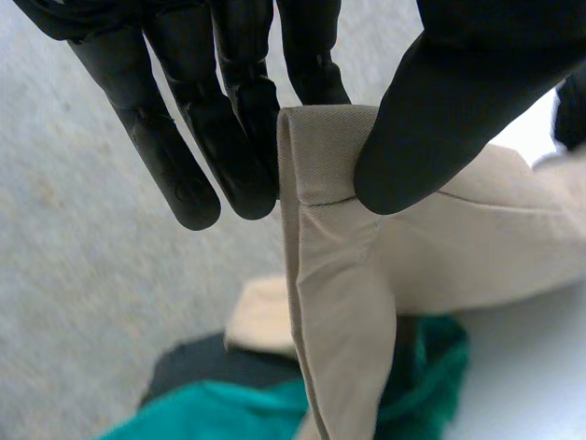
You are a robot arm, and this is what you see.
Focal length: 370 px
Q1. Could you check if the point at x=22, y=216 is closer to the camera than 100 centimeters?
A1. Yes.

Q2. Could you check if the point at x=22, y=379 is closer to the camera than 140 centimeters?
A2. Yes.

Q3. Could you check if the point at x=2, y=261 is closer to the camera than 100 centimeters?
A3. Yes.

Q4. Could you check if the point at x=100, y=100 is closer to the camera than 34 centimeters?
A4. No.

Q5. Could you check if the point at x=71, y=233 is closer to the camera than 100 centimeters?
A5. Yes.

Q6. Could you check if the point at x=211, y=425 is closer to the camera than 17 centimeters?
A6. No.

